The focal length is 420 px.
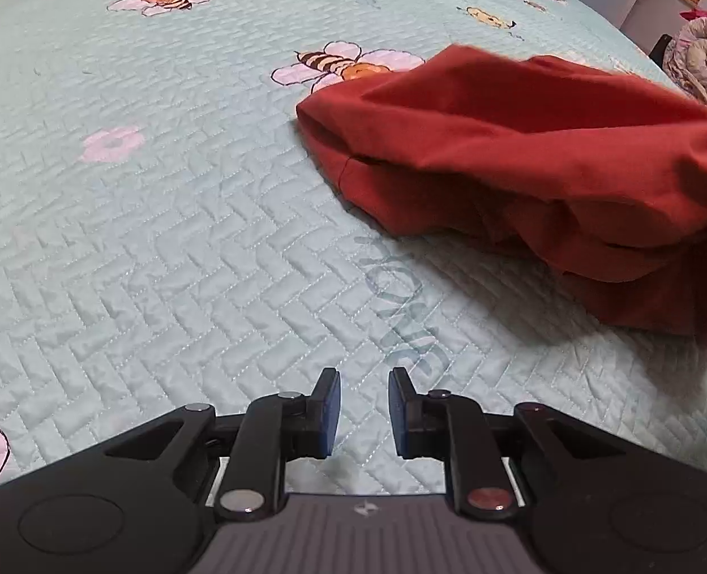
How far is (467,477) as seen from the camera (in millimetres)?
63

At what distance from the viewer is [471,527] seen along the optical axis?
5.2 centimetres

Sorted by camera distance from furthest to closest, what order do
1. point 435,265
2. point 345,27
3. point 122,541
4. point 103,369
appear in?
1. point 345,27
2. point 435,265
3. point 103,369
4. point 122,541

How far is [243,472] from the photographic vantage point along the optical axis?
0.216 ft

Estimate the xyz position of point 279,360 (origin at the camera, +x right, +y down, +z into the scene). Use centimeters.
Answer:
(-3.9, 3.9, 21.9)

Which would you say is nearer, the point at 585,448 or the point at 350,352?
the point at 585,448

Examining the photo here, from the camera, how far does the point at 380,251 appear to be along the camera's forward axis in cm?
27.7

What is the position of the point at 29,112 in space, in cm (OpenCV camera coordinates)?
(-29.6, -15.5, 27.4)

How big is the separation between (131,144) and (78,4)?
14.87 inches

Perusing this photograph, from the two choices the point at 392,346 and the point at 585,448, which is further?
the point at 392,346

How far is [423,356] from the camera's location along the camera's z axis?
0.790ft

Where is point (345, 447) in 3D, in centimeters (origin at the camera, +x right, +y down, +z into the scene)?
(-0.4, 8.1, 20.2)

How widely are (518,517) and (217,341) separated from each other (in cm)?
19.0

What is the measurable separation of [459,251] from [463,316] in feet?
0.18

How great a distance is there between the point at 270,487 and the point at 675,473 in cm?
7.0

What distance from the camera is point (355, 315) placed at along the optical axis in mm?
246

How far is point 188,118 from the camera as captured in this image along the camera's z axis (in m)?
0.31

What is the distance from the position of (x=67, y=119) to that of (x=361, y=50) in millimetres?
333

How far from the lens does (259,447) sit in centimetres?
7.4

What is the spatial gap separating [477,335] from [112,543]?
0.24 meters

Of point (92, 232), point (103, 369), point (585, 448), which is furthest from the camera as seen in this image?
point (92, 232)

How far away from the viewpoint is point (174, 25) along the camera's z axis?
394mm

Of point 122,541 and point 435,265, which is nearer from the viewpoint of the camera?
point 122,541
